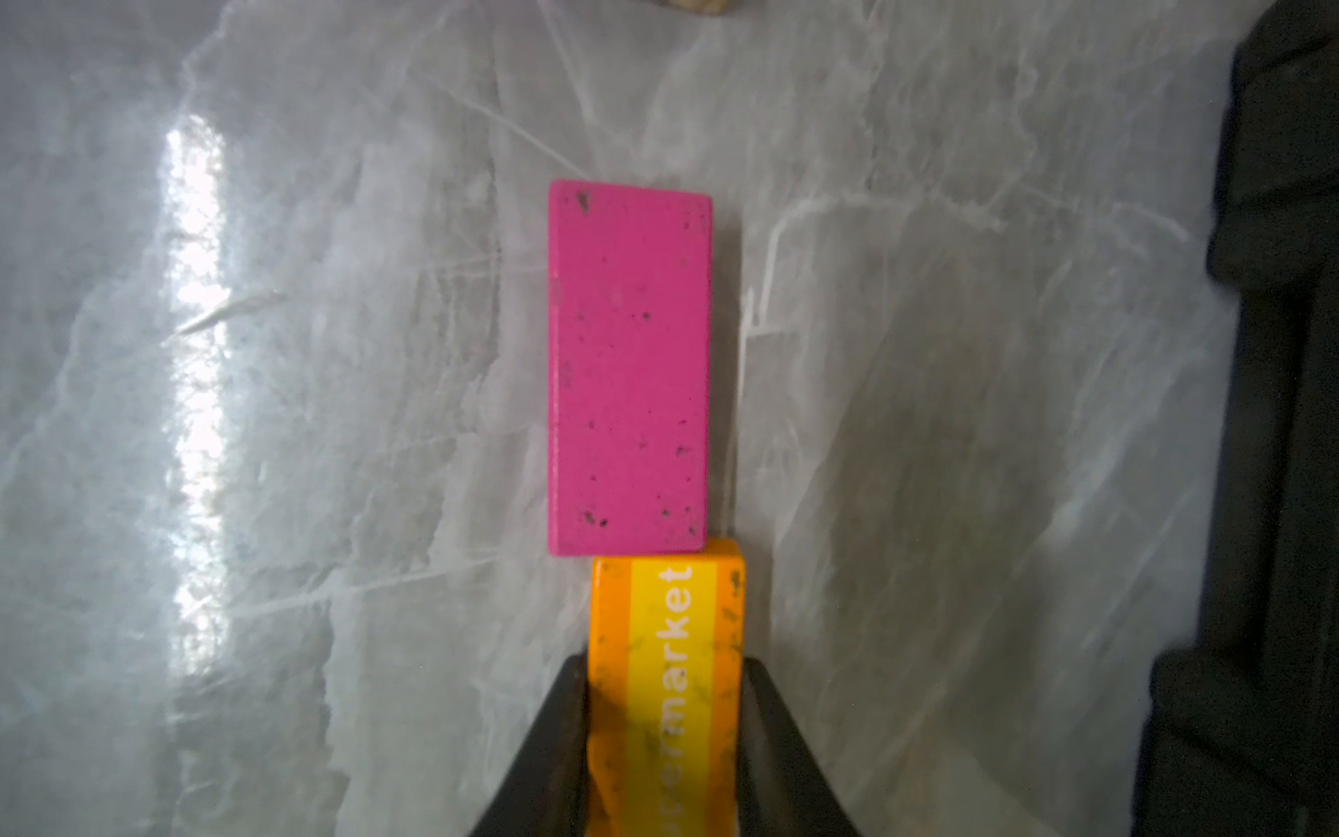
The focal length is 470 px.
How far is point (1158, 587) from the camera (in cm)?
13.1
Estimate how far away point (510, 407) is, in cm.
9.2
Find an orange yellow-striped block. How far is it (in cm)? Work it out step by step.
Position in the image: (667, 602)
Edge pixels: (590, 685), (739, 691)
Span in pixels = sqrt((739 - 590)**2 + (691 - 685)**2) = 149 px
Real span ~ 2.7 cm
Depth = focal length * real span / span in pixels = 470 * 2.7 / 149 = 8.5 cm
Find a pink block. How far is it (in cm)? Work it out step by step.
Position in the image: (630, 239)
Edge pixels: (549, 368), (708, 369)
Span in pixels = sqrt((708 - 549)**2 + (369 - 368)**2) = 159 px
Real span ~ 2.7 cm
Depth = focal length * real span / span in pixels = 470 * 2.7 / 159 = 8.0 cm
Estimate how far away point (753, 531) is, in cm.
10.5
